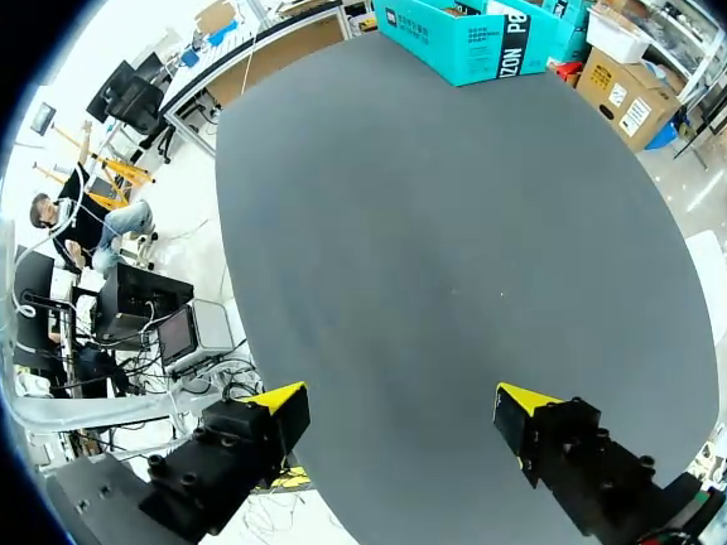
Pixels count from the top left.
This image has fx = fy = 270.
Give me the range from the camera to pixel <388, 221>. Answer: about 31.8 centimeters
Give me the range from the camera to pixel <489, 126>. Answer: about 32.1 centimeters
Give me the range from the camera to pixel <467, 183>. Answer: about 30.6 centimeters
